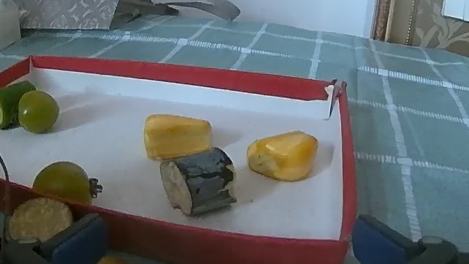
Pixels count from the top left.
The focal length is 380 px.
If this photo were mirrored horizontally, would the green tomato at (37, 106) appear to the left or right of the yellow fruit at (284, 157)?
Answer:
right
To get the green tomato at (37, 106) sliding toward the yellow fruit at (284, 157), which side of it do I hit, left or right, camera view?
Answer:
left
